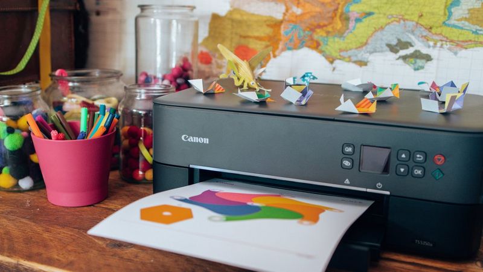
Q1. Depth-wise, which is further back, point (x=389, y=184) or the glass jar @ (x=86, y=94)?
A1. the glass jar @ (x=86, y=94)

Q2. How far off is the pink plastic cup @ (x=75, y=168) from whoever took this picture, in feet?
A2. 4.0 ft

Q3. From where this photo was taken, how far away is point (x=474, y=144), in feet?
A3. 3.3 ft

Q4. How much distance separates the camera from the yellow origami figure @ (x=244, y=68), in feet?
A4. 4.3 ft

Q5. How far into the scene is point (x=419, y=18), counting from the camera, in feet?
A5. 4.5 ft

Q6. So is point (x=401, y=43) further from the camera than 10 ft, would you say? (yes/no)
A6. no

